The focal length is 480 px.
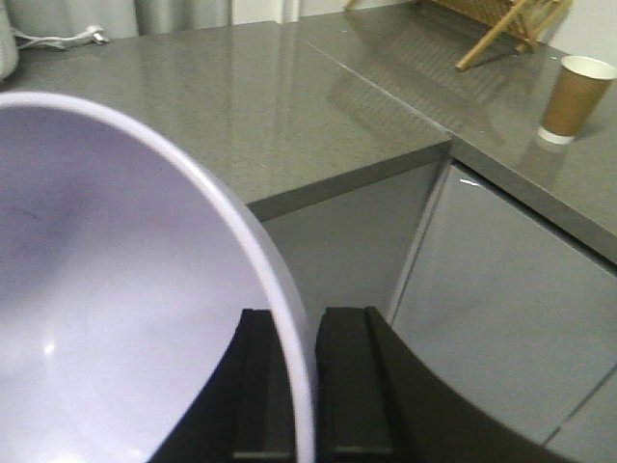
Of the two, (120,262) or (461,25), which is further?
(461,25)

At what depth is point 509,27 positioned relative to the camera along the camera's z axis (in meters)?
1.217

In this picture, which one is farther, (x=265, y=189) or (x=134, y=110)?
(x=134, y=110)

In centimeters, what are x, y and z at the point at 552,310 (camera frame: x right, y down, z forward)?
(40.4, 15.6, 79.4)

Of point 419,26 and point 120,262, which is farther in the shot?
point 419,26

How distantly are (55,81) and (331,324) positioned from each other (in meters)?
0.952

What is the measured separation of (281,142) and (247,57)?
0.365 meters

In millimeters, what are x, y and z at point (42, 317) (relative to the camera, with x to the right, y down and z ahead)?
(-86, 33, 156)

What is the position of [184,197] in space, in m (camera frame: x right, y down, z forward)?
(-0.034, -0.005, 0.131)

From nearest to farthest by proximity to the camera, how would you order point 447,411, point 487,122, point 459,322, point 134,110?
point 447,411 < point 134,110 < point 487,122 < point 459,322

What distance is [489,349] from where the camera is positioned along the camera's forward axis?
93.7 centimetres

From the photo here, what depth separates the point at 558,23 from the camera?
1242mm

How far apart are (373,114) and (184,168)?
867 millimetres

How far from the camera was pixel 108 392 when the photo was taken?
15.3 cm

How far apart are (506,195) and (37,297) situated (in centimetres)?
78.4

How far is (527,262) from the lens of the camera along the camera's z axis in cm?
80.7

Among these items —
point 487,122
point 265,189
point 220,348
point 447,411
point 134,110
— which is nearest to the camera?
point 447,411

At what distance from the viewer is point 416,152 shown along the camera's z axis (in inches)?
32.55

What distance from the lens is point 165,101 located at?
0.880 metres

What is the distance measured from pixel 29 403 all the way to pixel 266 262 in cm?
10.9

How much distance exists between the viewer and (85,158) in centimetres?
12.8

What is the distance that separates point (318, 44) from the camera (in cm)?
115.7
